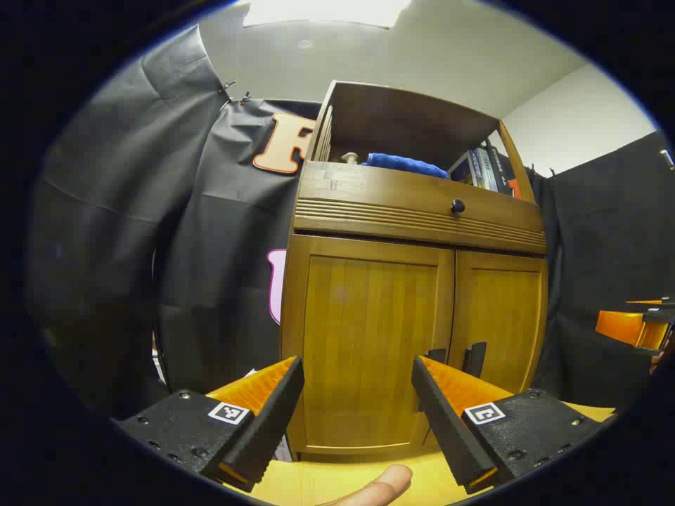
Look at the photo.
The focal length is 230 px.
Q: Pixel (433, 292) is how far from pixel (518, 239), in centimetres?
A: Best guess: 24 centimetres.
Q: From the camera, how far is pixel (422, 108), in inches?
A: Pixel (422, 108) sits about 22 inches away.
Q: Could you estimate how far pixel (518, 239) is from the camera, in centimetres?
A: Pixel (518, 239) sits about 35 centimetres away.
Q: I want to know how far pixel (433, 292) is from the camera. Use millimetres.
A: Close to 324 millimetres.
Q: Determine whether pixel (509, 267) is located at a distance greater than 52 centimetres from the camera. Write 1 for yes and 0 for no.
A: 0
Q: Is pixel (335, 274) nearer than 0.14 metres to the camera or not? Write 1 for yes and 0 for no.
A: 0
